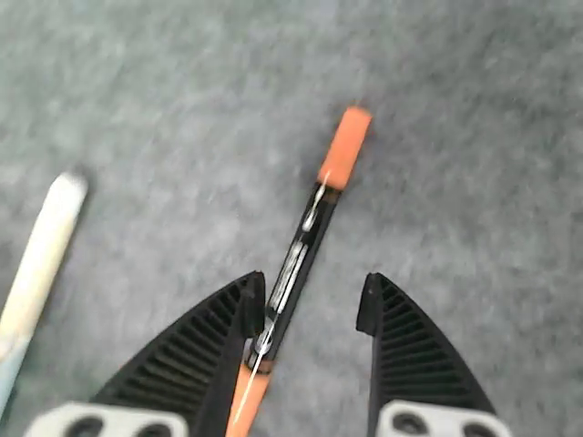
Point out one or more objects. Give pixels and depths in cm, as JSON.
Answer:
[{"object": "orange marker", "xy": [310, 232], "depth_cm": 14.8}]

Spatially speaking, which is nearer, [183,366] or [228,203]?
[183,366]

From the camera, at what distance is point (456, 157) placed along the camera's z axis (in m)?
0.150

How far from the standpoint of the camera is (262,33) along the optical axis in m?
0.148

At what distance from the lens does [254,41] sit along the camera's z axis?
148 mm

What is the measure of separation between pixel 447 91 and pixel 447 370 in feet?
0.325

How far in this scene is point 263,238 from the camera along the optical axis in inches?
6.19

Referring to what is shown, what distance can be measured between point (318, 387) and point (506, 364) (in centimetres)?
7.3

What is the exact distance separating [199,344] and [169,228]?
0.071m

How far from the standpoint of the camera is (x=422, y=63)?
0.146 meters

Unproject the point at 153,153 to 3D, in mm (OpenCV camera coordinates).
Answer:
(-56, -25, 155)

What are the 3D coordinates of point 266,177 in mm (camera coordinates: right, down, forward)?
(-13, -16, 154)

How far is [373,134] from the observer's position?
150 millimetres

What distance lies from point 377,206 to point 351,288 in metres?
0.033

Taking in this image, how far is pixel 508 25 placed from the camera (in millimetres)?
143

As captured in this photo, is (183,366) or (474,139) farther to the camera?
(474,139)

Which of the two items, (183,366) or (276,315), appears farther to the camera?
(276,315)

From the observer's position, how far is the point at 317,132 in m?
0.151
